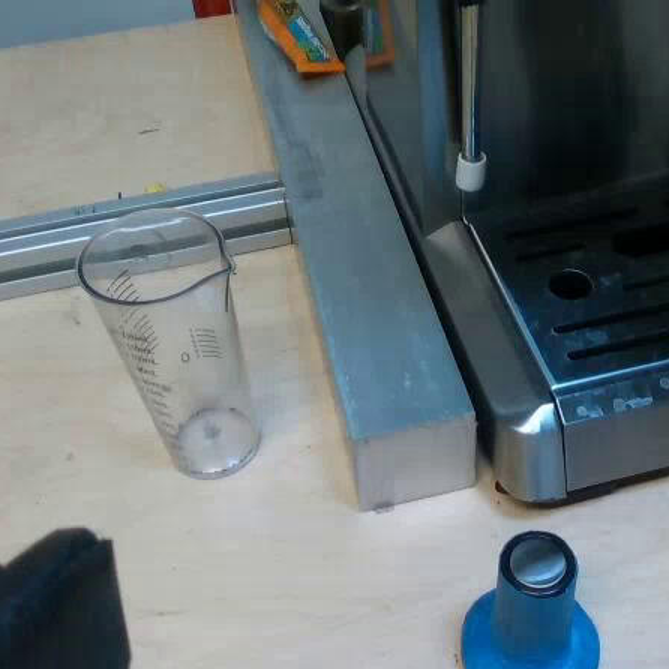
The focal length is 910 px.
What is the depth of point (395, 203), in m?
0.454
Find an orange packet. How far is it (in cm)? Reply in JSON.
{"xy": [297, 38], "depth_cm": 52.8}
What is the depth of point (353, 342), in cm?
38.4
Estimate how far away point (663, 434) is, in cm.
36.4
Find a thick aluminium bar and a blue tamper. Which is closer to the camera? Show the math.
Thick aluminium bar: pixel (357, 302), depth ≈ 40.0 cm
Blue tamper: pixel (530, 630), depth ≈ 30.0 cm
Compare the depths: 30.0 < 40.0
Answer: blue tamper
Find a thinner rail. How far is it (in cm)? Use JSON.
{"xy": [65, 240], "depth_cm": 47.5}
